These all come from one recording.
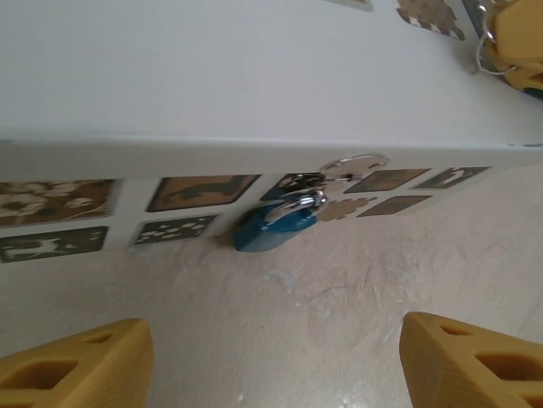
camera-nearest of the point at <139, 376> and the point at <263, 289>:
the point at <139, 376>
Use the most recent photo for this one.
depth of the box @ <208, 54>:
0.082 m
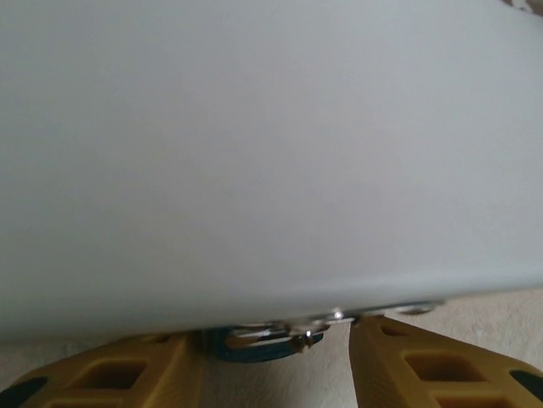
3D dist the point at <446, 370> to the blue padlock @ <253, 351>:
0.049 m
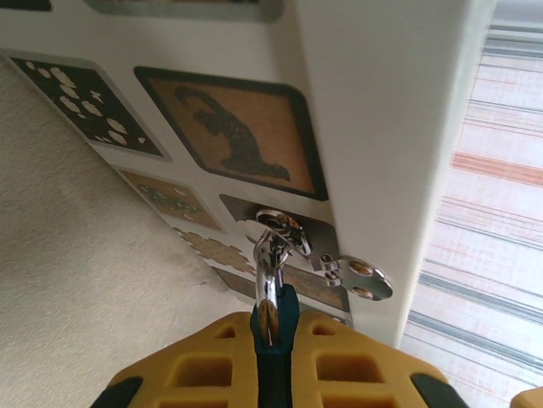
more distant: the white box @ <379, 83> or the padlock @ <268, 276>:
the padlock
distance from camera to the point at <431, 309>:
0.658 m
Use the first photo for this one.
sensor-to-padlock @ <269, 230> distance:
0.132 m
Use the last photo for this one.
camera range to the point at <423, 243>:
0.064 m
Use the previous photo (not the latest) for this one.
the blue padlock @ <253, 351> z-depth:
0.101 m
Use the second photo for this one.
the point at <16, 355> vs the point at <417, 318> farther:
the point at <417, 318>
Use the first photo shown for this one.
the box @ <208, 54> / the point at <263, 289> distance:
0.102 m
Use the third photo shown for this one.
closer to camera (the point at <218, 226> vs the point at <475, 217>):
the point at <218, 226>
